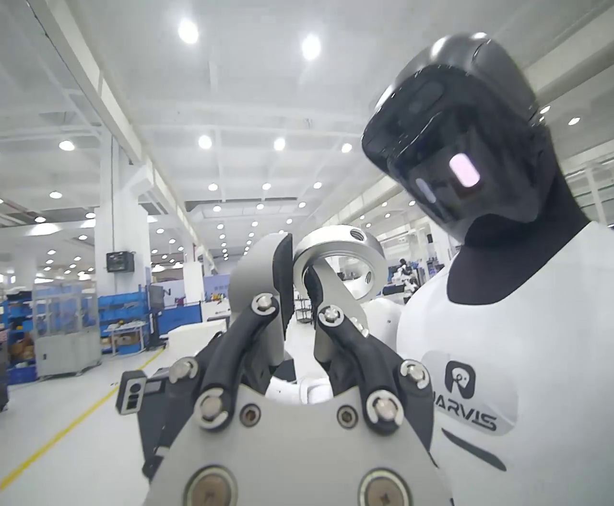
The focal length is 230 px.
Compute the depth of pixel 217,253 in camera coordinates. In meters, please. -> 7.84 m.
Compute the depth of pixel 92,128 in camera coordinates. In meters, please. -> 4.13 m.
Compute the depth of pixel 60,176 in camera coordinates. In meters, please. -> 5.13 m.
Compute the depth of pixel 345,210 in camera coordinates. In meters, please. -> 8.06 m.
Compute the depth of pixel 299,32 in camera coordinates. In meters, please. -> 2.99 m.
Compute the depth of pixel 89,300 in camera coordinates. In meters, please. -> 4.62 m.
